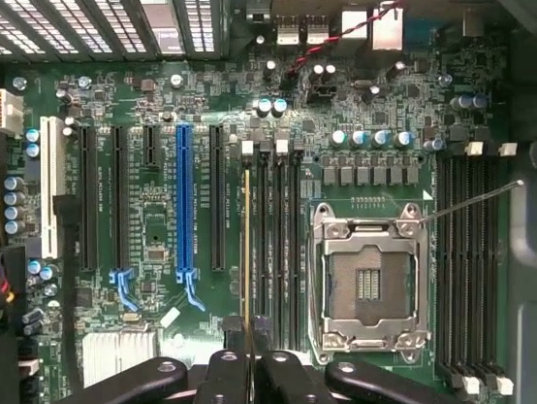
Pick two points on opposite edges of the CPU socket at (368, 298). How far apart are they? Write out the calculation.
Physical size ≈ 8.4 cm
Opposite edges: (368, 218), (368, 351)
Size in pixels = 351 − 218 = 133 px
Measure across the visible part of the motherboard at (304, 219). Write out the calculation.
Physical size ≈ 31.3 cm
Opposite edges: (7, 217), (501, 221)
Size in pixels = √((501 − 7)² + (221 − 217)²) = 494 px
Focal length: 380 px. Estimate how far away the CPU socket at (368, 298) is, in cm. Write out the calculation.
Distance = focal length × physical size ÷ size in pixels = 380 × 8.4 ÷ 133 = 24.0 cm
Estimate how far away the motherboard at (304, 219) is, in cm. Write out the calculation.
Distance = focal length × physical size ÷ size in pixels = 380 × 31.3 ÷ 494 = 24.1 cm
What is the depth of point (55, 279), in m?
0.246
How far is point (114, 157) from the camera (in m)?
0.235
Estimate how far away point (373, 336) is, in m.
0.240
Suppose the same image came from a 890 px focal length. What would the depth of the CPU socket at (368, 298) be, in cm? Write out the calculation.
Distance = focal length × physical size ÷ size in pixels = 890 × 8.4 ÷ 133 = 56.2 cm
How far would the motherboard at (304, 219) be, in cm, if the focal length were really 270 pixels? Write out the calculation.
Distance = focal length × physical size ÷ size in pixels = 270 × 31.3 ÷ 494 = 17.1 cm
